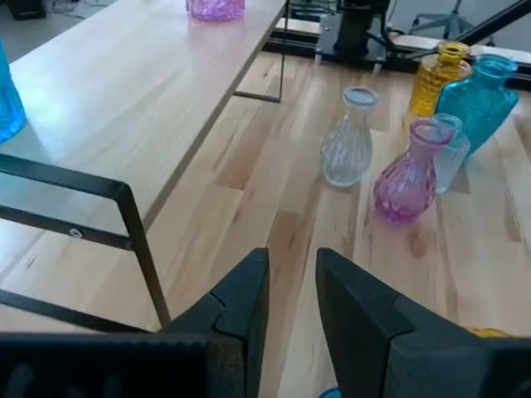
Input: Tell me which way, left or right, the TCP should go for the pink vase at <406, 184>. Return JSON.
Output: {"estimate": "right"}
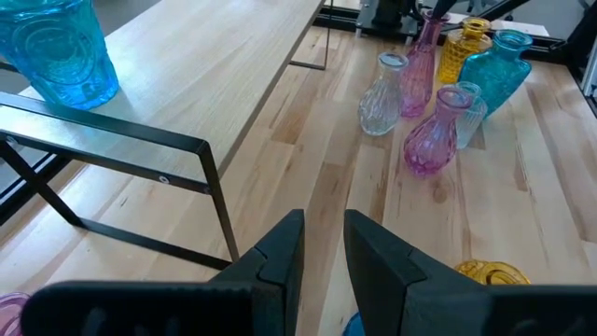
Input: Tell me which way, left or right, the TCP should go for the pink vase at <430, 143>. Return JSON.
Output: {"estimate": "right"}
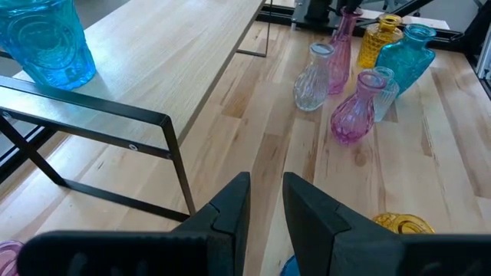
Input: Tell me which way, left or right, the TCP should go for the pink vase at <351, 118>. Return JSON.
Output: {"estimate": "right"}
